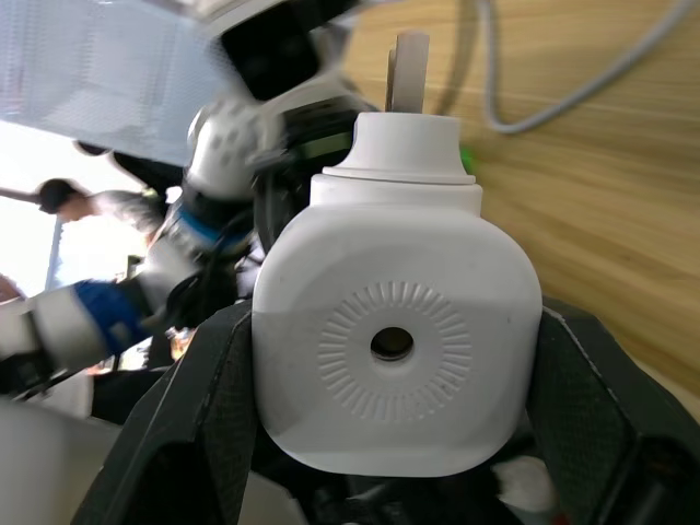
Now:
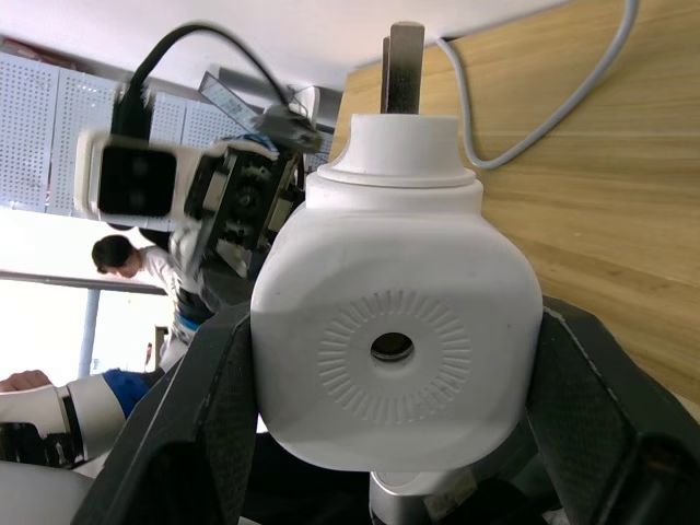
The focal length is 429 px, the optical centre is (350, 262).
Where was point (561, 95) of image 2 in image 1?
[599, 64]
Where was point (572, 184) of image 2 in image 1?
[596, 161]
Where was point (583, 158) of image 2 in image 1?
[612, 135]
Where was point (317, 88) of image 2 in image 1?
hidden
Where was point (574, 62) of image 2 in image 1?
[620, 29]
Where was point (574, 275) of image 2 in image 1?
[584, 254]
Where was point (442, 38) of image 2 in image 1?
out of view
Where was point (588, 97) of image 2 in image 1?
[629, 70]
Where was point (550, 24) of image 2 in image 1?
out of view
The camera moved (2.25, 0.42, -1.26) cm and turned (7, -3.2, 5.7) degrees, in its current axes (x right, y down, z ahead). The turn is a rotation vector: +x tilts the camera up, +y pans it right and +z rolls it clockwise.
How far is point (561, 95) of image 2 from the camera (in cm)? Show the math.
Same point in image 1: (599, 64)
Lens distortion: small
Without the rotation = (599, 64) rotated by (-7, 3.2, -5.7) degrees = (600, 95)
Disparity in x = 600 - 561 = 39 px
Pixels from centre = 600 - 350 = 250 px
Depth = (focal length * move right - pixels from centre * move ahead) / disparity = (429 * 2.25 - 250 * (-1.26)) / 39 = (965.25 - (-315)) / 39 = 1280.25 / 39 = 32.8 cm
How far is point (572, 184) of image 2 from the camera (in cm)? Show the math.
Same point in image 1: (596, 161)
Lens distortion: small
Without the rotation = (596, 161) rotated by (-7, 3.2, -5.7) degrees = (613, 187)
Disparity in x = 613 - 572 = 41 px
Pixels from centre = 613 - 350 = 263 px
Depth = (focal length * move right - pixels from centre * move ahead) / disparity = (429 * 2.25 - 263 * (-1.26)) / 41 = (965.25 - (-331.38)) / 41 = 1296.63 / 41 = 31.6 cm
